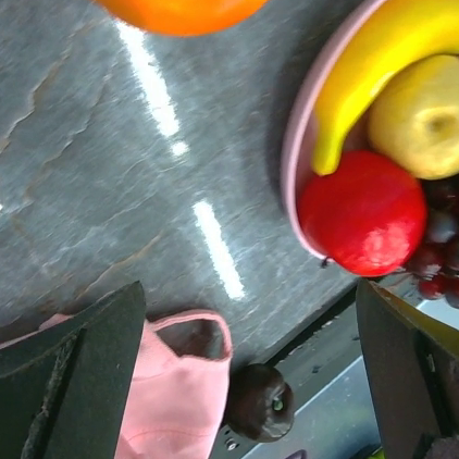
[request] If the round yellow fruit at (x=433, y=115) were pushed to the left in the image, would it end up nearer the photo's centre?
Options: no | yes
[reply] yes
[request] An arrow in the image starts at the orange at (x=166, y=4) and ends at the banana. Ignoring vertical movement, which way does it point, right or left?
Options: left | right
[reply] right
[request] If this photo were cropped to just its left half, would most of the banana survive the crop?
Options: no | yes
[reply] no
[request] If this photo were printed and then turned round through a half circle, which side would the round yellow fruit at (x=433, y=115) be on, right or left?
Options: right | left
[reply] left
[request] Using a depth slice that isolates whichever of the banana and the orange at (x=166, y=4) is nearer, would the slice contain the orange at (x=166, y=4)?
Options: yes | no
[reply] yes
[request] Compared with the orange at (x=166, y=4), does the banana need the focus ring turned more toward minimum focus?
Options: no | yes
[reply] no
